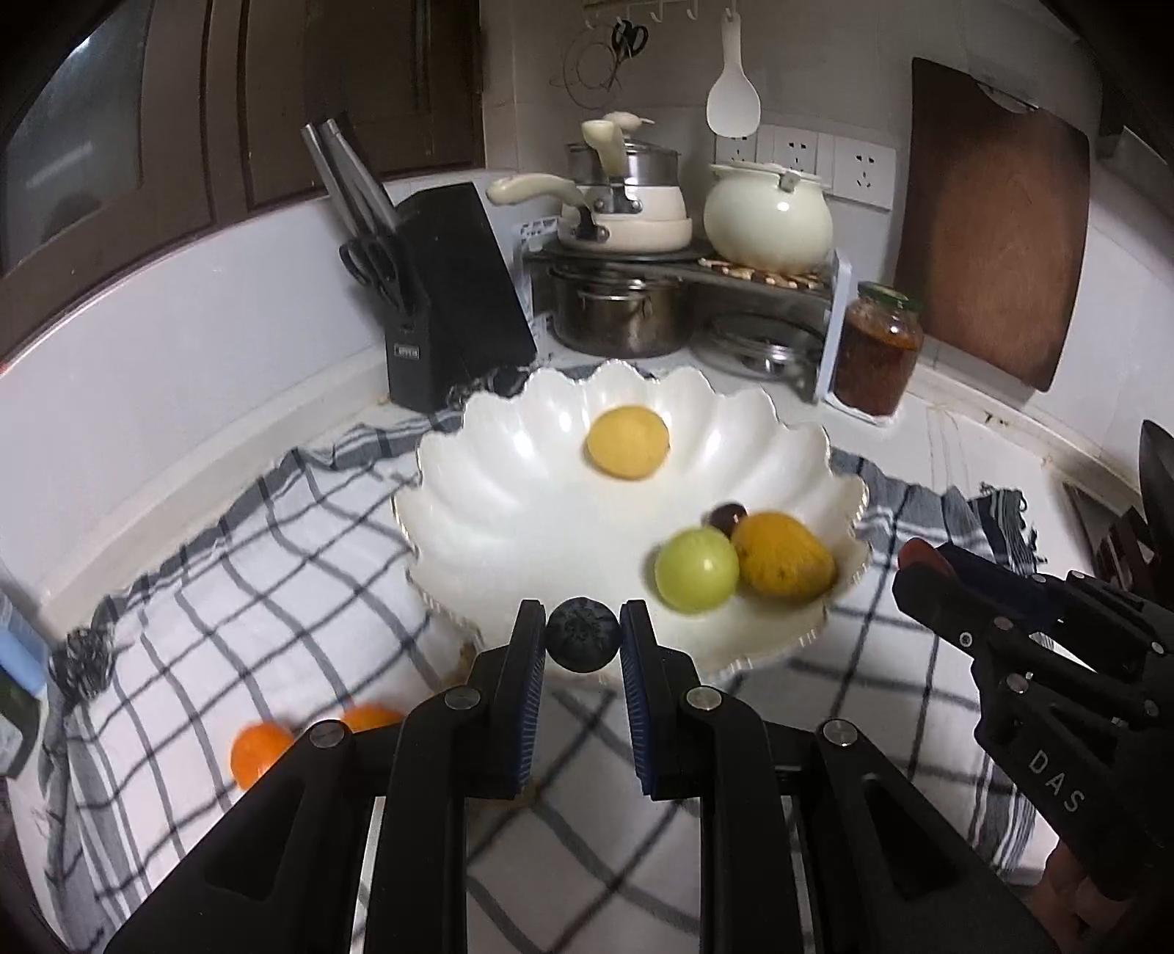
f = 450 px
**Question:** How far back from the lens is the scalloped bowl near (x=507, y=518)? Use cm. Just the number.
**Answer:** 31.6

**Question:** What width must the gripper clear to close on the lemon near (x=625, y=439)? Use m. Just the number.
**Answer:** 0.062

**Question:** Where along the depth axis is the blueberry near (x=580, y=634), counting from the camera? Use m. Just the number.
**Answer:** 0.118

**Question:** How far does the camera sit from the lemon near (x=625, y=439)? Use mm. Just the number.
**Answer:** 319

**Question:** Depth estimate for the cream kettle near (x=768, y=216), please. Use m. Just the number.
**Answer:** 0.387

